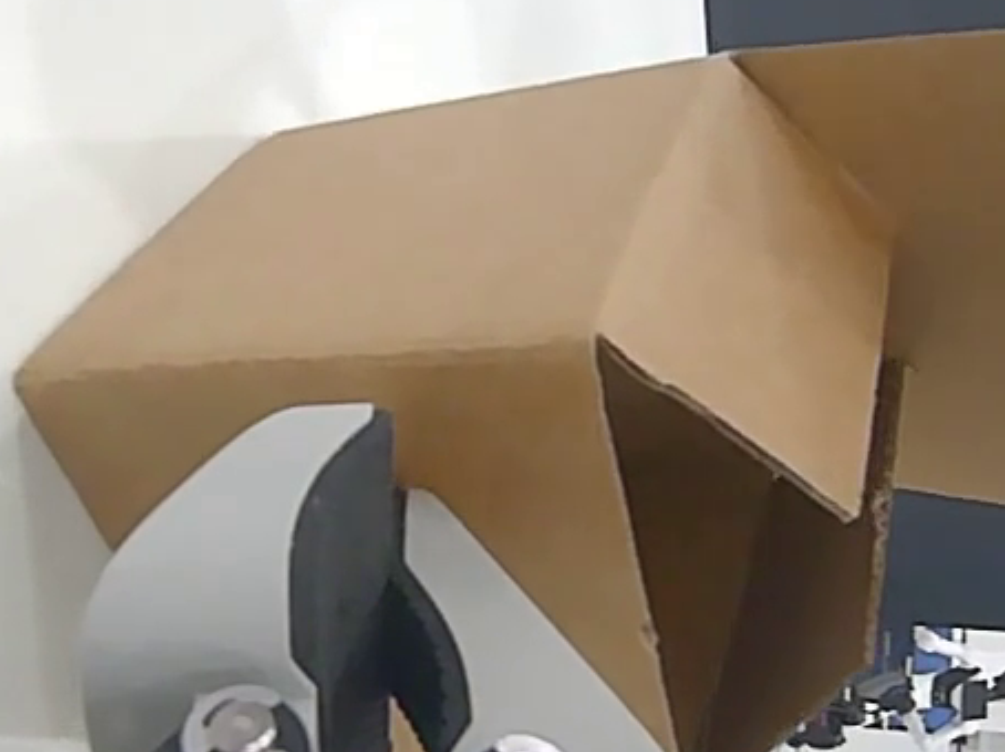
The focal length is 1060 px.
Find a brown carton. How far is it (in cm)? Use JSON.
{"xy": [665, 321], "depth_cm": 12.5}
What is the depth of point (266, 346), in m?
0.135
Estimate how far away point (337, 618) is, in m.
0.112
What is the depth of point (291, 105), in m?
0.209
